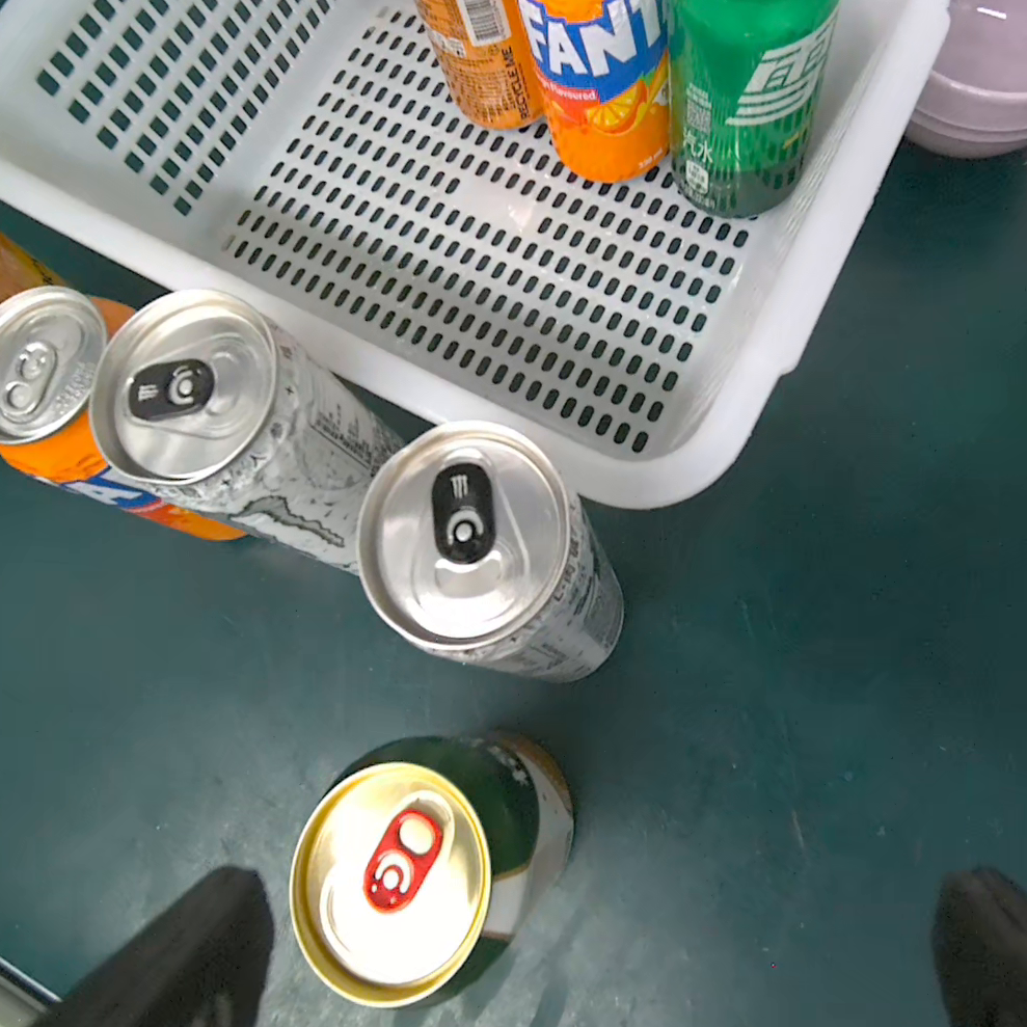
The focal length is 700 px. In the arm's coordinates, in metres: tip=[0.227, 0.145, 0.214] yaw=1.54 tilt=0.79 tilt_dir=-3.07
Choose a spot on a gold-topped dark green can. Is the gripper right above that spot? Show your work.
Gold-topped dark green can: at (421, 866)
Spot straight below the gripper: (635, 819)
Error right in the picture ≈ -0.053 m
Error up in the picture ≈ -0.005 m
Picture right, in the arm's axes = (cos(yaw), sin(yaw)) = (cos(1.54), sin(1.54)) = (0.031, 1.000)
Picture up, in the arm's axes = (-sin(yaw), cos(yaw)) = (-1.000, 0.031)
Move = error right × picture right + error up × picture up = -0.053 × (0.031, 1.000) + (-0.005) × (-1.000, 0.031) = (0.003, -0.053) m
Goal = tip + move = (0.227, 0.145) + (0.003, -0.053) = (0.230, 0.092) m
Distance to move = √(0.003² + (-0.053)²) = 0.053 m
Lined up (within 0.02 m)? 0.053 ≥ 0.02, so no
